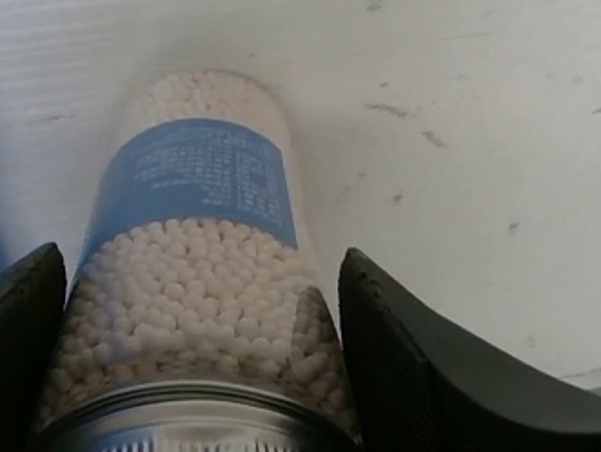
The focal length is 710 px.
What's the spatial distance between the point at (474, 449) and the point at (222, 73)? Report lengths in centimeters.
Approximately 17.7 centimeters.

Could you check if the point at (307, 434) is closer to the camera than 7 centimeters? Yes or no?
No

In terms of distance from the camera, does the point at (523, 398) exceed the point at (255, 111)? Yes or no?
No

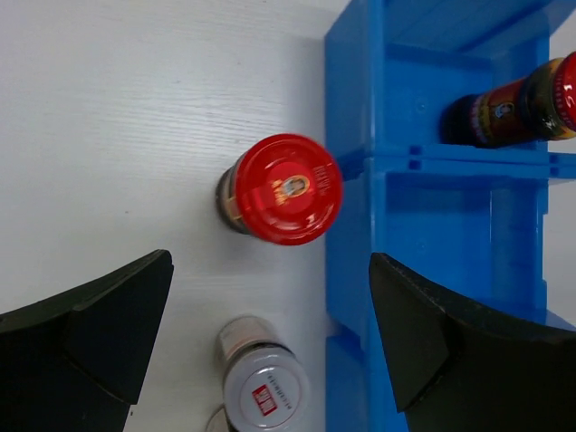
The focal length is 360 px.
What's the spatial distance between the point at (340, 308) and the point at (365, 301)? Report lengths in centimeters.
Approximately 6.1 centimeters.

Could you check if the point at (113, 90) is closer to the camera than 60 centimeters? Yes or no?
Yes

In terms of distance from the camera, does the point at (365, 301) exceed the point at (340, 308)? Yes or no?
No

